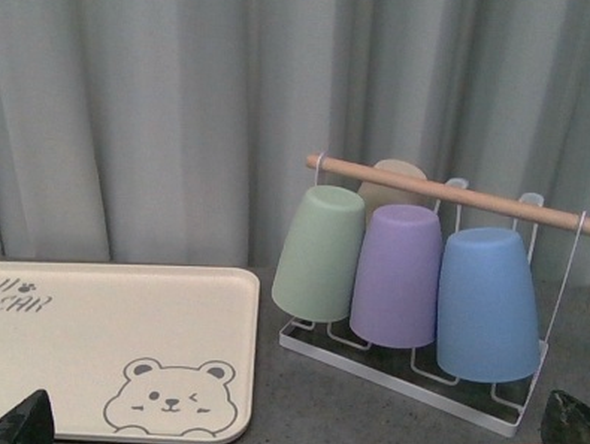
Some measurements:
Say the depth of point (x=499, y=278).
465 millimeters
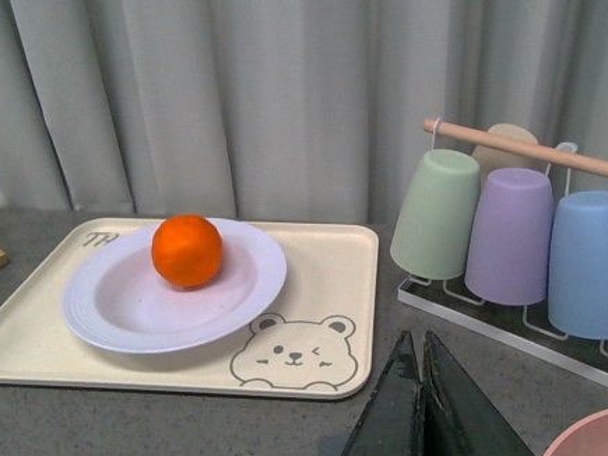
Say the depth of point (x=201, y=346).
549 millimeters
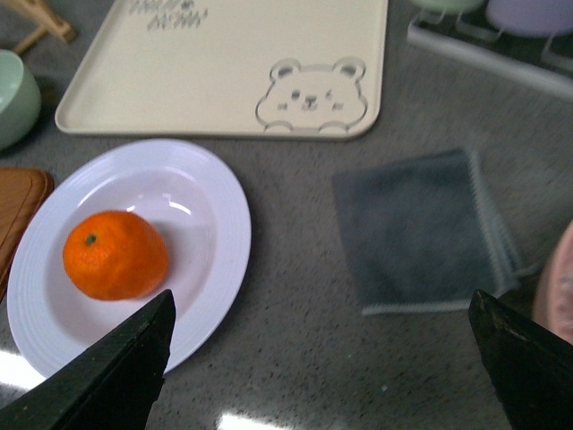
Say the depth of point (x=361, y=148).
339 millimeters
